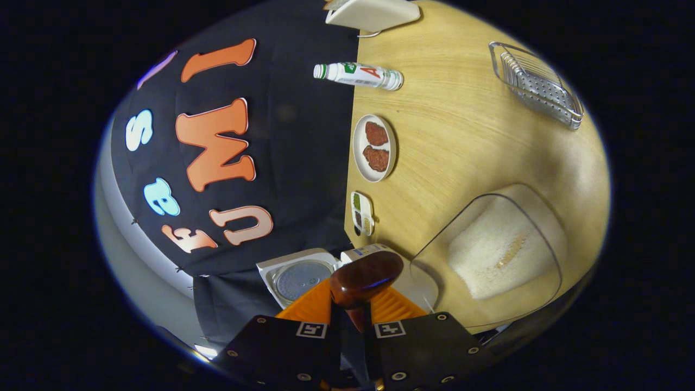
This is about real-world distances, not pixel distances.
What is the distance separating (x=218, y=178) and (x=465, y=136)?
788 mm

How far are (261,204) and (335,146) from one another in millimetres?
436

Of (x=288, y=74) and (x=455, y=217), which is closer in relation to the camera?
(x=455, y=217)

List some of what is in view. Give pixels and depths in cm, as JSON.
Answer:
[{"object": "wooden spoon", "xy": [366, 278], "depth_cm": 8.8}, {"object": "round plate", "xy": [374, 147], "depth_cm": 46.7}, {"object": "pale wood worktop", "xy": [461, 125], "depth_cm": 22.1}, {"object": "white bottle", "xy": [358, 75], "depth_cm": 26.0}]

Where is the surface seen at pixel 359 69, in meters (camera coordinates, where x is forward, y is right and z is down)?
(0.250, 0.020, -0.287)

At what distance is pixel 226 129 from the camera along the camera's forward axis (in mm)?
458

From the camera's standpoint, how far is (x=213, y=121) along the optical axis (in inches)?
16.27

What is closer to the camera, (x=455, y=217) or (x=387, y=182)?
(x=455, y=217)

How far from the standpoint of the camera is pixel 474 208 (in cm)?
24.2

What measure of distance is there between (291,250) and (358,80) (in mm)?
982

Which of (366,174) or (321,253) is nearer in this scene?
(321,253)

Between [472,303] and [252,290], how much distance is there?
119.8cm

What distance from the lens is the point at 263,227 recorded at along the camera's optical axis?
78.4cm

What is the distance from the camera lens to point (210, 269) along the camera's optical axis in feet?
2.54

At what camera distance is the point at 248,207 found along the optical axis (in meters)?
0.69

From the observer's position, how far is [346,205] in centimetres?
85.9

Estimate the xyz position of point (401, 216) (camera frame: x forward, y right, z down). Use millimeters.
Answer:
(457, 142, 55)

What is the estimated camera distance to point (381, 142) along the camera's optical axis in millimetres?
430
